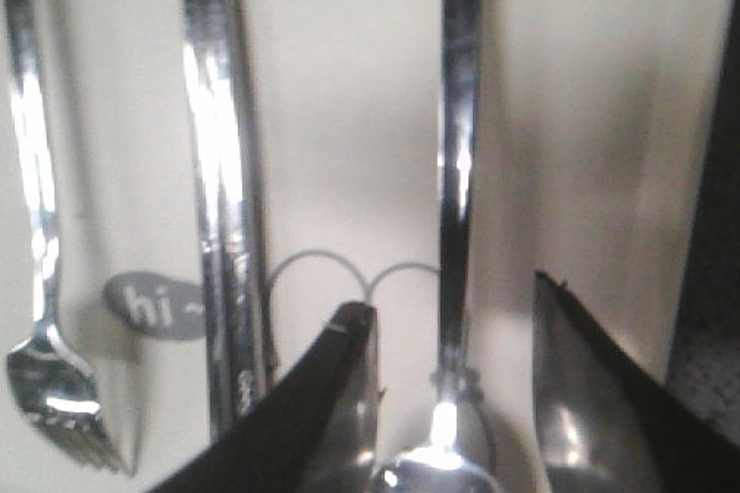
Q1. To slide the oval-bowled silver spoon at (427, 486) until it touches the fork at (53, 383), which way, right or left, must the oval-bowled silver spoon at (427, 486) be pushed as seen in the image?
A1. left

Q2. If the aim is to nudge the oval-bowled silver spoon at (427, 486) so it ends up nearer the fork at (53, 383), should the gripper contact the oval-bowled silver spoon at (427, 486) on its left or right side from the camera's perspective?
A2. right

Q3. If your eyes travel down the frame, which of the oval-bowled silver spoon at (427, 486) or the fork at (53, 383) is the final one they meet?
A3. the oval-bowled silver spoon

